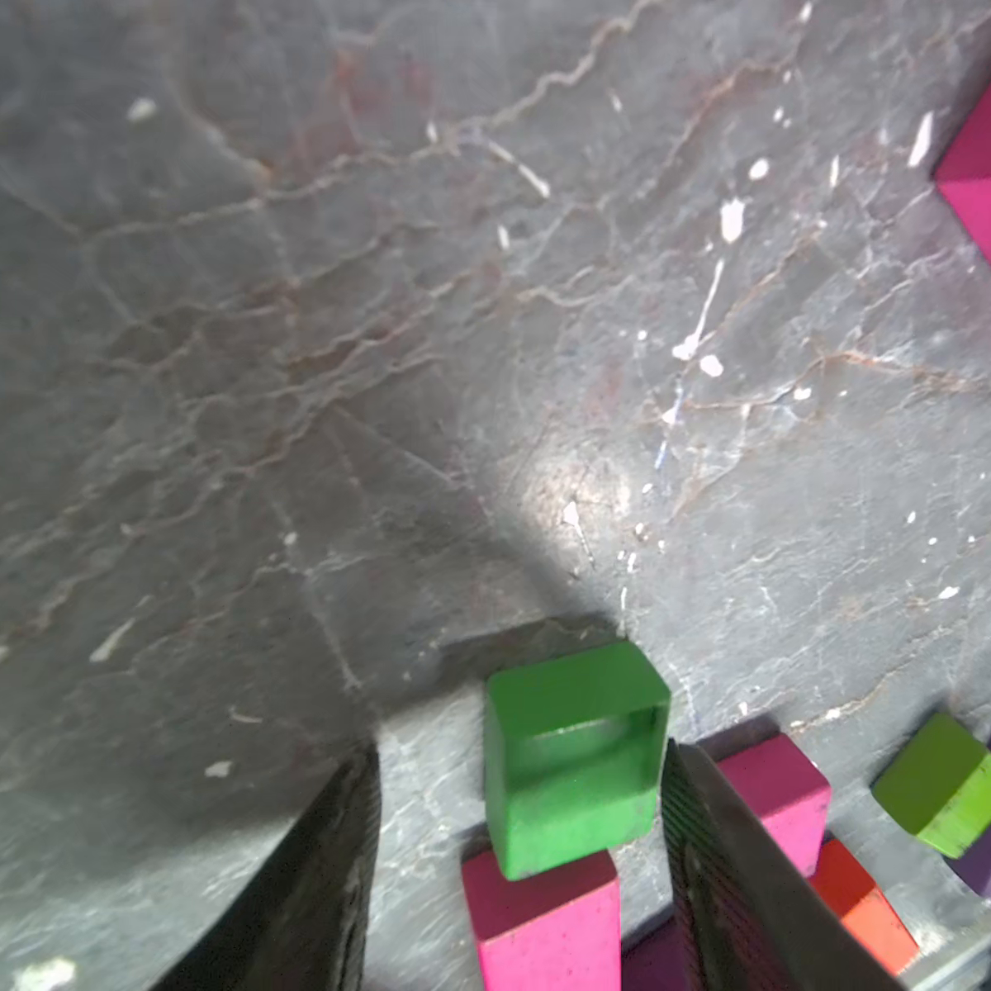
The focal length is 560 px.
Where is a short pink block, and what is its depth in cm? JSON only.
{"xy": [548, 920], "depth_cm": 10.3}
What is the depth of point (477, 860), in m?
0.111
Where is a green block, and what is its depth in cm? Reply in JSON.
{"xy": [576, 713], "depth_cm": 9.1}
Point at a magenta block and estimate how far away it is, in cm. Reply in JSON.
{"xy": [774, 775], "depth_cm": 12.3}
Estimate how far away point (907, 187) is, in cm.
9.2
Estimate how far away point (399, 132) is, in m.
0.065
